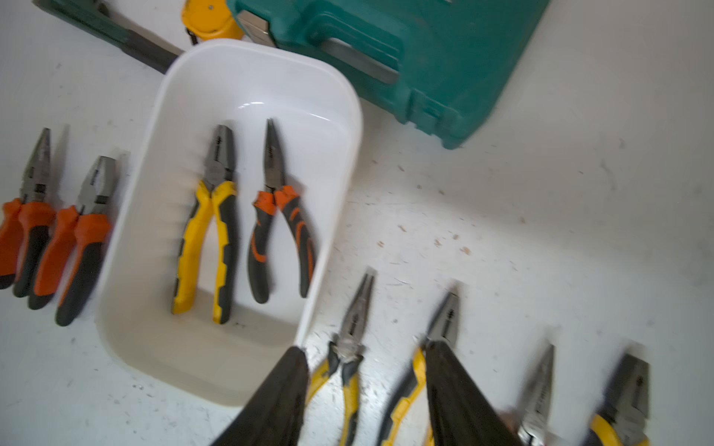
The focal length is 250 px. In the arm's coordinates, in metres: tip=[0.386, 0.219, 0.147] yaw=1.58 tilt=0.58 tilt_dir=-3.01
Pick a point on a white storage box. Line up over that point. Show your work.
White storage box: pixel (234, 82)
Going straight down, the gripper lands at: (374, 294)
Error right in the picture: about -0.125 m
Error up in the picture: about 0.177 m
Picture right, in the arm's axes = (cos(yaw), sin(yaw)) = (cos(1.58), sin(1.58)) = (-0.009, 1.000)
Picture up, in the arm's axes = (-sin(yaw), cos(yaw)) = (-1.000, -0.009)
Move = error right * picture right + error up * picture up = -0.125 * (-0.009, 1.000) + 0.177 * (-1.000, -0.009) = (-0.176, -0.127) m
New position = tip + move = (0.386, 0.219) + (-0.176, -0.127) = (0.210, 0.092) m
Distance to move = sqrt((-0.176)^2 + (-0.127)^2) = 0.217 m
Lined up to begin with (within 0.02 m)? 0.217 >= 0.02, so no
